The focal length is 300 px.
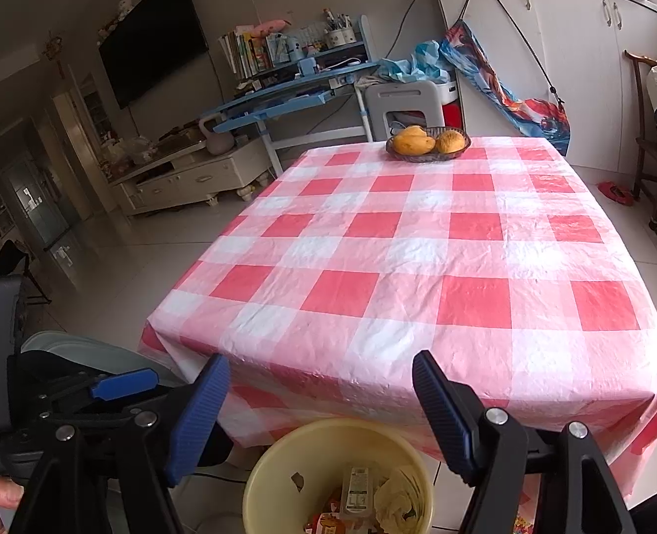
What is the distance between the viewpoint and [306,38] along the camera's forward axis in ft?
4.127

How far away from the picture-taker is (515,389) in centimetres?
14.5

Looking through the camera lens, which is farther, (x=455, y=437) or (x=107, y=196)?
(x=107, y=196)

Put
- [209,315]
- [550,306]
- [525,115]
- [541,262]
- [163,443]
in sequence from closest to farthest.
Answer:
[163,443]
[550,306]
[541,262]
[209,315]
[525,115]

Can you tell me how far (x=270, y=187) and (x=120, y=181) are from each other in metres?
2.416

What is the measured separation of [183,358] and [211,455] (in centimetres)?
23.9

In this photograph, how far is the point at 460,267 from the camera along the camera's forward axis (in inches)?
9.54

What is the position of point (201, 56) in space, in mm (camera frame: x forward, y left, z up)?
(1513, 815, 1397)

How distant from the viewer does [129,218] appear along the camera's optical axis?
2500 mm

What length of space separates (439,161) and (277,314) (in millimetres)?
348

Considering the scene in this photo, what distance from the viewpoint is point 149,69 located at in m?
1.626

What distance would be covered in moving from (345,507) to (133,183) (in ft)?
8.564

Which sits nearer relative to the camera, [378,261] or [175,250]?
[378,261]

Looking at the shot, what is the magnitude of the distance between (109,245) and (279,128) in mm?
1690

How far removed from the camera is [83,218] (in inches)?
129.56

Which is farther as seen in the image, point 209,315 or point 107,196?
point 107,196

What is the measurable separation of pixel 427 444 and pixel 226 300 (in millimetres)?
268

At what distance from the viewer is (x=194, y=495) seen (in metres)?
0.494

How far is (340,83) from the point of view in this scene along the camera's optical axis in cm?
104.3

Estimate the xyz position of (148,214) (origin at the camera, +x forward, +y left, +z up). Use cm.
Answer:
(229.5, 156.6, 47.8)

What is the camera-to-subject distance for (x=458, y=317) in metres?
0.203

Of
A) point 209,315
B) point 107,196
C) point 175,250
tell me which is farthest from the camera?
point 107,196

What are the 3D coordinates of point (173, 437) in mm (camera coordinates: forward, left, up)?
(64, 42, -45)
